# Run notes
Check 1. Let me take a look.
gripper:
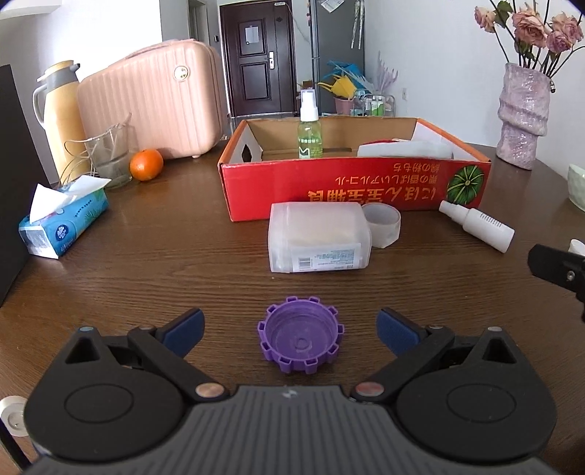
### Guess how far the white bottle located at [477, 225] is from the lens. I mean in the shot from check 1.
approx. 248 millimetres

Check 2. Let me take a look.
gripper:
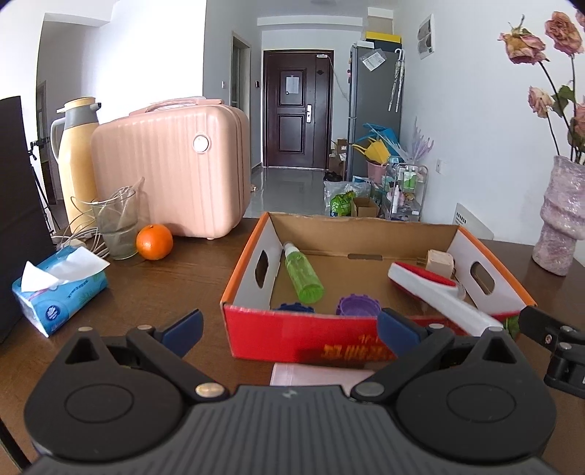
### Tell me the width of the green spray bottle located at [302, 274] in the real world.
approx. 32 millimetres

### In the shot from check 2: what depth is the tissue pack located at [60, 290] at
approx. 253 millimetres

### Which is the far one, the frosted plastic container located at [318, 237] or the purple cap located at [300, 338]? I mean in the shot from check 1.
the frosted plastic container

